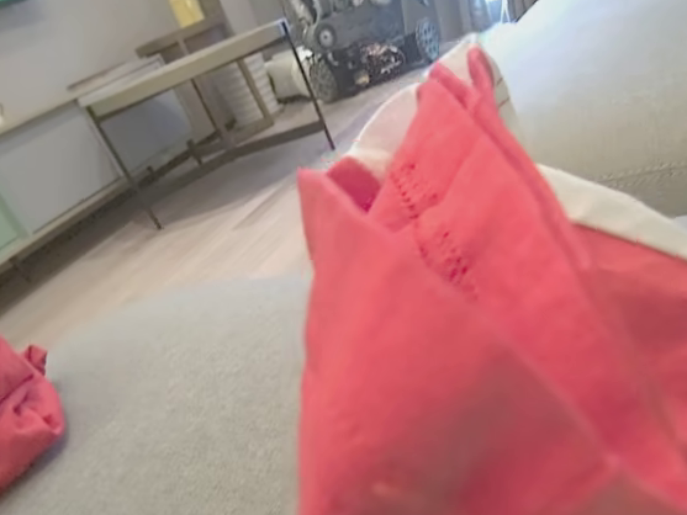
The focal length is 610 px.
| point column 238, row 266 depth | 1.69 metres |
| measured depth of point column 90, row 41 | 3.07 metres |
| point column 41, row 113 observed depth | 2.42 metres |
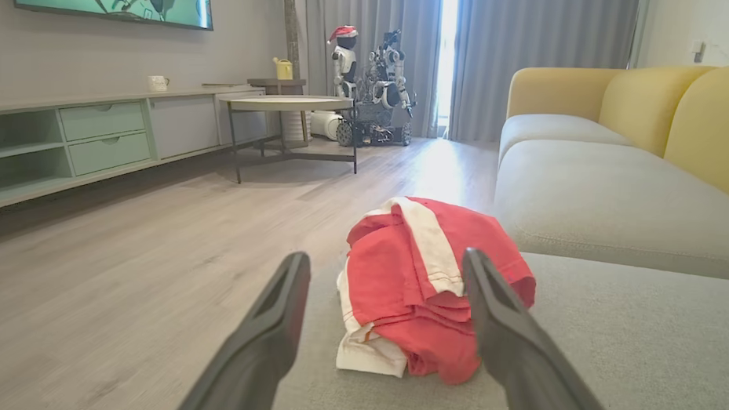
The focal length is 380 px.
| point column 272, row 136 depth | 3.18 metres |
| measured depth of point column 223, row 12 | 2.92 metres |
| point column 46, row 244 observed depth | 1.46 metres |
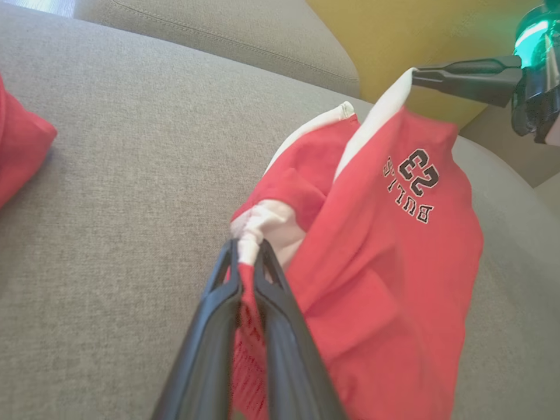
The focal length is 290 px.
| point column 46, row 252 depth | 0.11 metres |
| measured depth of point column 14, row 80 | 0.16 metres |
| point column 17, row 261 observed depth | 0.10 metres |
